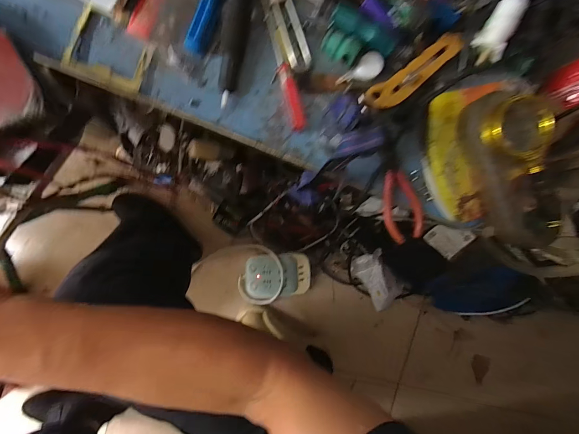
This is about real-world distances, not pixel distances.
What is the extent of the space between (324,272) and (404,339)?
1.108ft

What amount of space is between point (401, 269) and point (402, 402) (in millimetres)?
538

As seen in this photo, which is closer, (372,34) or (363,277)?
(372,34)

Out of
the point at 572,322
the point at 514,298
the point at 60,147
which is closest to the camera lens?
the point at 60,147

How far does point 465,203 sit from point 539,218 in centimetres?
7.5

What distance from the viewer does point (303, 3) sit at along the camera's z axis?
360mm

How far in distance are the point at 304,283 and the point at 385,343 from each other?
0.339 metres

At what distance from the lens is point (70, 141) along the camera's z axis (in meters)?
0.316

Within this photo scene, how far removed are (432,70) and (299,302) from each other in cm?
67.2

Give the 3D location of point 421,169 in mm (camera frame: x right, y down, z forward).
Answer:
(171, -61, 374)

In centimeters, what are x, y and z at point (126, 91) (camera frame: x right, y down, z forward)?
(-18.4, -14.1, 32.5)

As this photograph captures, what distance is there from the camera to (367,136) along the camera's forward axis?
278 mm

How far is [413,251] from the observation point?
31.36 inches

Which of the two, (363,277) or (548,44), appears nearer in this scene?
(548,44)

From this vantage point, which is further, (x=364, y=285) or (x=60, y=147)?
(x=364, y=285)

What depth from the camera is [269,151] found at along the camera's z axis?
358mm

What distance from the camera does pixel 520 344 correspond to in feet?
2.829

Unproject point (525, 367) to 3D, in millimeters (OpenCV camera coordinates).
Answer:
(725, 461, 889)

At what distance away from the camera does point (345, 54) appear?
33.7 centimetres

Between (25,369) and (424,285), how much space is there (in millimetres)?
871

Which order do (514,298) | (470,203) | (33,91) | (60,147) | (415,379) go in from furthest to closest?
(415,379) > (514,298) > (470,203) > (60,147) > (33,91)

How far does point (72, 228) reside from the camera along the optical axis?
83.7 centimetres

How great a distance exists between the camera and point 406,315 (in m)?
0.893
